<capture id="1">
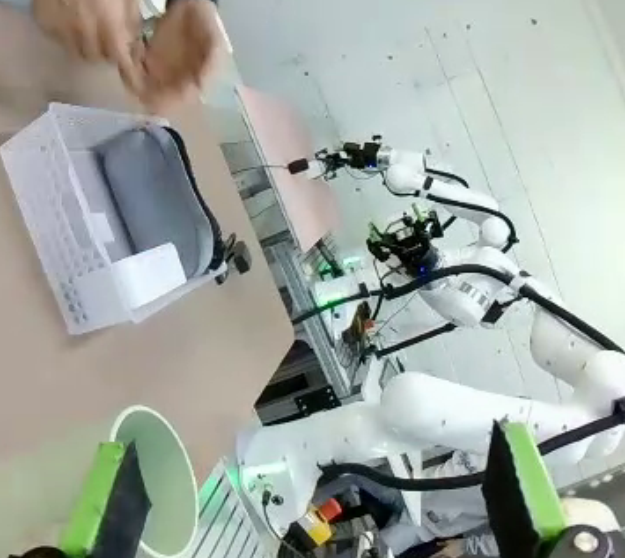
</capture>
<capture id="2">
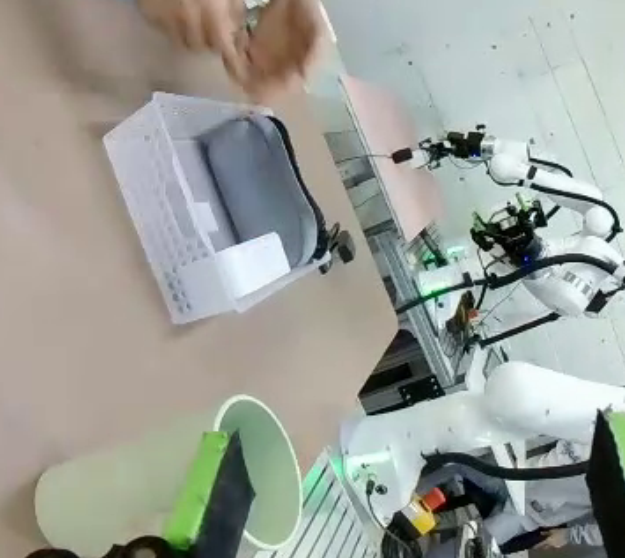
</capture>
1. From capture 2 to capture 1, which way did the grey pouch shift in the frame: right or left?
left
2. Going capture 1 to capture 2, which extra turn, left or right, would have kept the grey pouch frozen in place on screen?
right
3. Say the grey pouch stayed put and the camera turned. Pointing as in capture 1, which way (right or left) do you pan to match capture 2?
left
